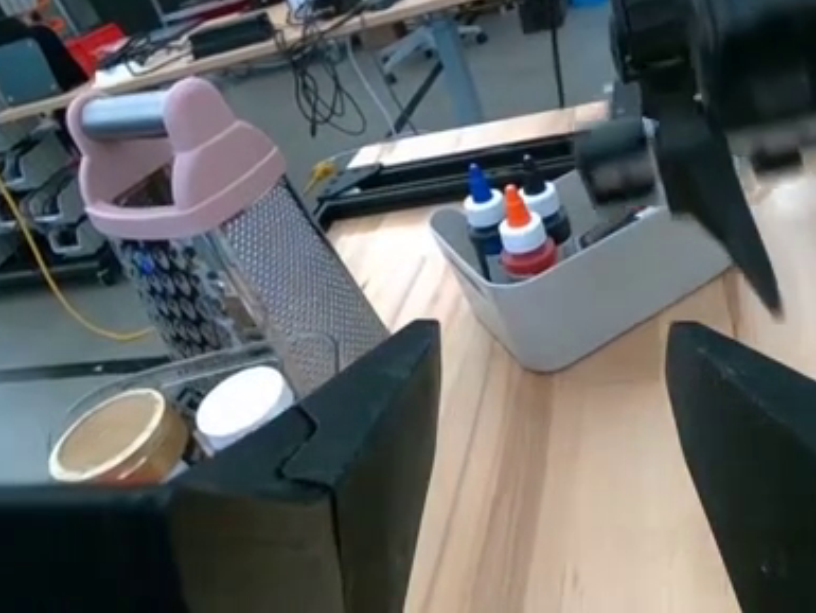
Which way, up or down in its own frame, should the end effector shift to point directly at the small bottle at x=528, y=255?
down
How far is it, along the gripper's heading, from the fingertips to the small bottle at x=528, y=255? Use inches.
11.7 in
